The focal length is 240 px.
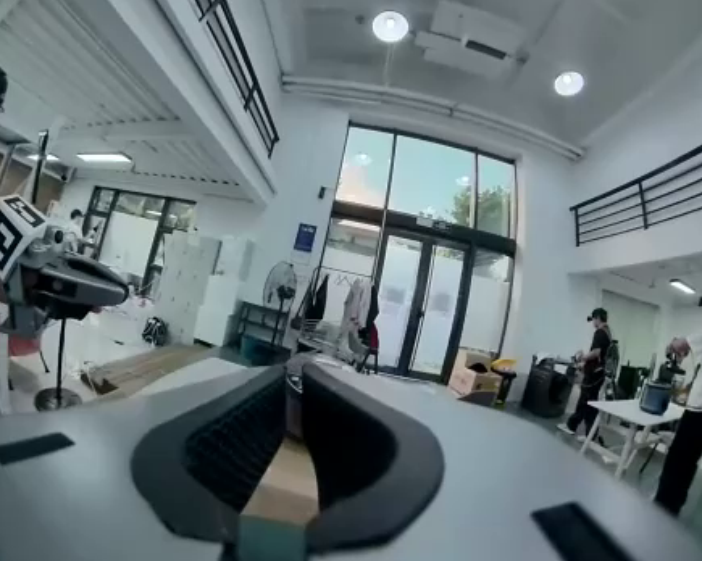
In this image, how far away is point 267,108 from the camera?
303.7 cm

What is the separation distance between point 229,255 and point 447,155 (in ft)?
14.42

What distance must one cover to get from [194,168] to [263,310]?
2611mm

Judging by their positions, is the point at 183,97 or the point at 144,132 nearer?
the point at 183,97

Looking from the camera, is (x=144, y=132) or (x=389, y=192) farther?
(x=389, y=192)

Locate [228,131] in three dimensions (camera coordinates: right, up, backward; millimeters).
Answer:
(-1187, 1513, -1967)

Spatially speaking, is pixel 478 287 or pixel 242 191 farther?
pixel 478 287

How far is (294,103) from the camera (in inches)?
153.40

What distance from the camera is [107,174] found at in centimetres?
335.5

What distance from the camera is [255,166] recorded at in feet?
9.37

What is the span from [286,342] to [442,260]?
9.716ft

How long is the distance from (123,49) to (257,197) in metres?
2.71

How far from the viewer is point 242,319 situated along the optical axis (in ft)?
11.77

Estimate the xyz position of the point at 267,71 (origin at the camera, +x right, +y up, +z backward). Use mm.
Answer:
(-1188, 3360, -2920)

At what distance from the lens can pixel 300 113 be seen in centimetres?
390.4

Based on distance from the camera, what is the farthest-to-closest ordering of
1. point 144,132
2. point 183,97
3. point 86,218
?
point 86,218 > point 144,132 > point 183,97

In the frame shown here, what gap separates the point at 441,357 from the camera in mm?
4237

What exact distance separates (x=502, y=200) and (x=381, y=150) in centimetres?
254.3

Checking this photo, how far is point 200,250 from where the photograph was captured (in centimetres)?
324.4

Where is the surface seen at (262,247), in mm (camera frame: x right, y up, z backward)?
(-1428, 527, -3744)

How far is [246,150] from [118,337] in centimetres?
324.4

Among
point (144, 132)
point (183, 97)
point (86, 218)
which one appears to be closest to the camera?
point (183, 97)

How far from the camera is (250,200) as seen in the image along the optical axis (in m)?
3.76
